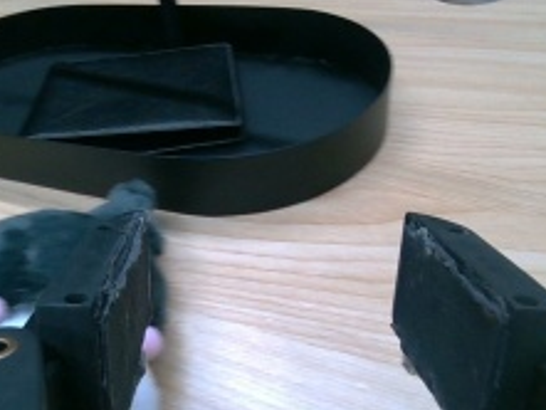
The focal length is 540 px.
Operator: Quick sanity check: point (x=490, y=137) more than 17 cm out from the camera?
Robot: yes
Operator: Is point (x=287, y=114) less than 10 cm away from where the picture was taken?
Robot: no
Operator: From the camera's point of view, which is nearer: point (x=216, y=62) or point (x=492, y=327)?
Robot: point (x=492, y=327)
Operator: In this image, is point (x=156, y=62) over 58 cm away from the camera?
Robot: no
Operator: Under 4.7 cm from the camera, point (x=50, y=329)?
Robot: no
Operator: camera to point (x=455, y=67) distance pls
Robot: 31.8 cm
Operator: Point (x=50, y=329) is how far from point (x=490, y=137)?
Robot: 23.7 cm
